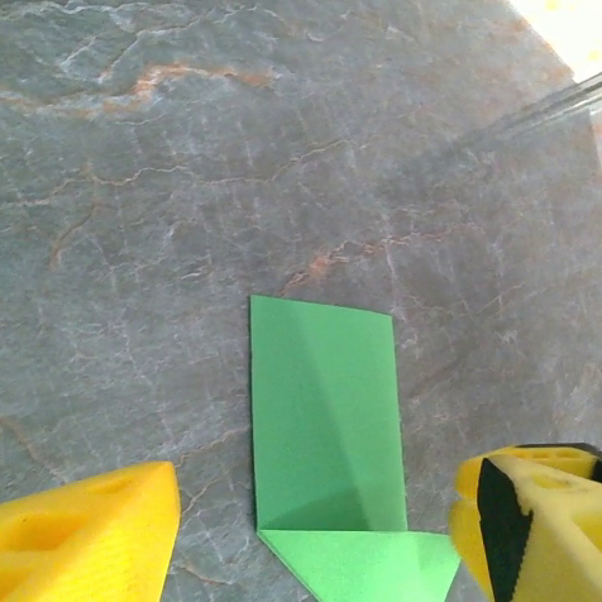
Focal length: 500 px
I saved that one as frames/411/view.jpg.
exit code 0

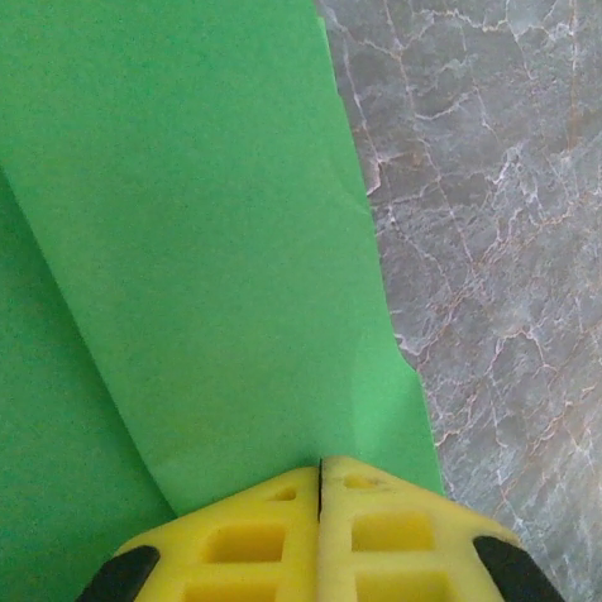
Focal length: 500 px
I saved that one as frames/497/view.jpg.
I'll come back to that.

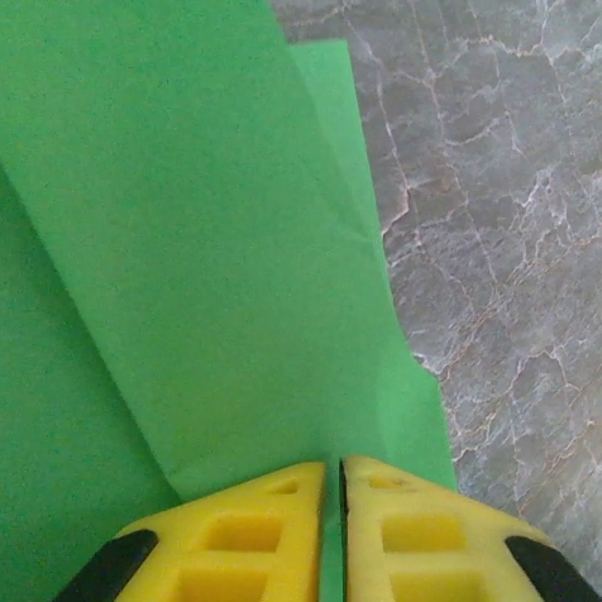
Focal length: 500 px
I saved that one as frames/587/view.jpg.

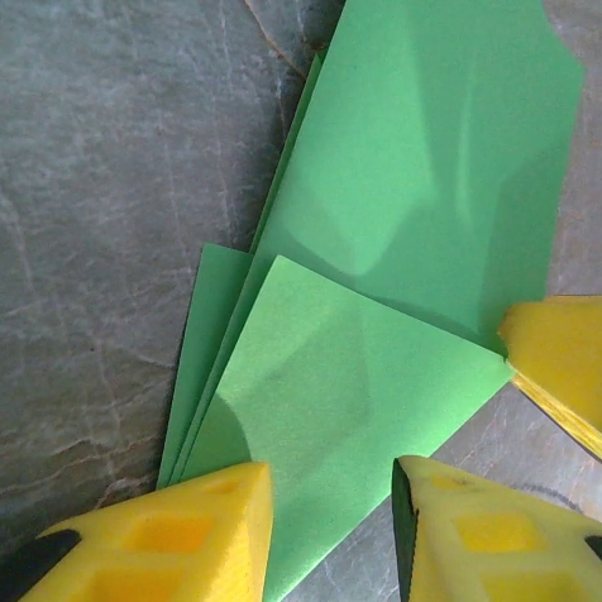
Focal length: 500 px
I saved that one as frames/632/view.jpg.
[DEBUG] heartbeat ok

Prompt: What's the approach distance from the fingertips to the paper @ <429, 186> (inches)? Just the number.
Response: 1.9

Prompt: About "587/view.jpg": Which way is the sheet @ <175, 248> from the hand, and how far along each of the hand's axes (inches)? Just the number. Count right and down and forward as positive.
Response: -0.8, -1.9, -0.2

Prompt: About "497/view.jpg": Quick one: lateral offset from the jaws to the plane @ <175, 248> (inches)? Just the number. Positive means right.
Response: -0.8

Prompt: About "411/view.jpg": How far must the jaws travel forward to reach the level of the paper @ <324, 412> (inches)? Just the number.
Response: 4.8

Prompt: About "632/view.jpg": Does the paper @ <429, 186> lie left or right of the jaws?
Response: right

